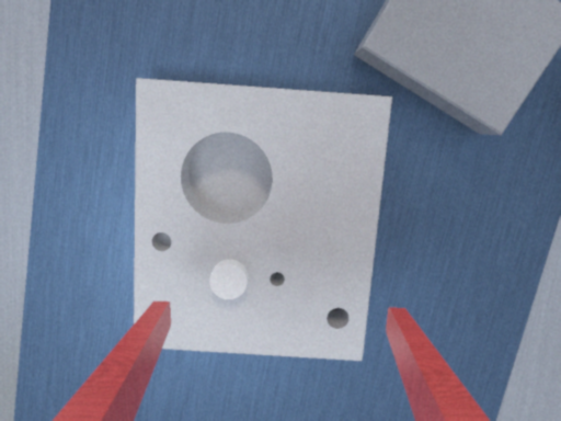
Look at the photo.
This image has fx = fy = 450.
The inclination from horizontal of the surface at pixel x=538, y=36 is 0 degrees.
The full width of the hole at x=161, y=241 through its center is 8 millimeters.
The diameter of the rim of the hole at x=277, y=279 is 6 millimeters.
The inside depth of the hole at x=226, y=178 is 17 millimeters.
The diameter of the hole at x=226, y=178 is 37 millimeters.
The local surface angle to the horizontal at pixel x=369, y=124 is 0 degrees.
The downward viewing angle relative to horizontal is 79 degrees.
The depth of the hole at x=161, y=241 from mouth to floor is 9 millimeters.
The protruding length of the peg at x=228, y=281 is 6 millimeters.
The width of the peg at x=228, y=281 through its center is 15 millimeters.
